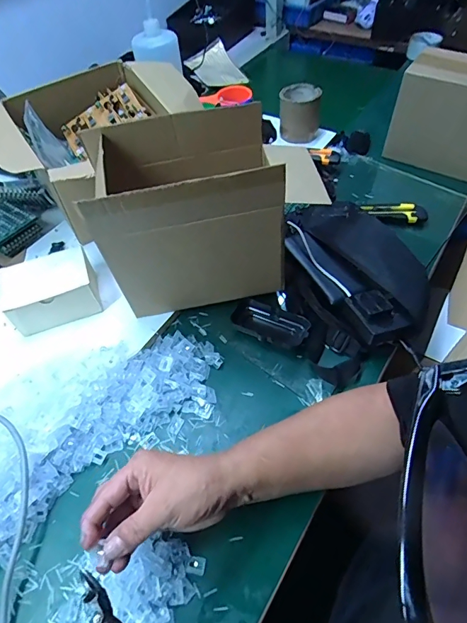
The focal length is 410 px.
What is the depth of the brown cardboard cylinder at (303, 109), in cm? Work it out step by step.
Edge pixels: (301, 82), (301, 143)
Physical span ≈ 12.8 cm
Span in the image = 143 − 82 = 61 px
Distance from the camera = focal length × physical span ÷ span in the image = 410 × 12.8 ÷ 61 = 86.0 cm
